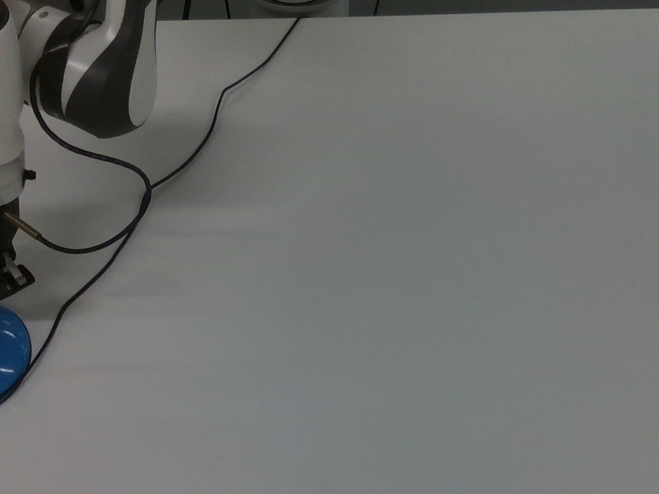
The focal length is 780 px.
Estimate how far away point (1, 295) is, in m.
0.80
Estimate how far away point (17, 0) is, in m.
0.70
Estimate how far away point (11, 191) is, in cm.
72.7
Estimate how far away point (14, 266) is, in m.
0.79
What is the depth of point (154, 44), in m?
0.73
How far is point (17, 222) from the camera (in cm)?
77.5
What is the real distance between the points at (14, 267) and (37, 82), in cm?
19.5
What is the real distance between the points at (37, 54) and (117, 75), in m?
0.07
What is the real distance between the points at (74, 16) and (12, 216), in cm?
20.0
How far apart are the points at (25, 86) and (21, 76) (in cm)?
4.1
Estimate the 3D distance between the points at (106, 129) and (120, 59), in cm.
6.8
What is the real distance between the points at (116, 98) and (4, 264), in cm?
21.3
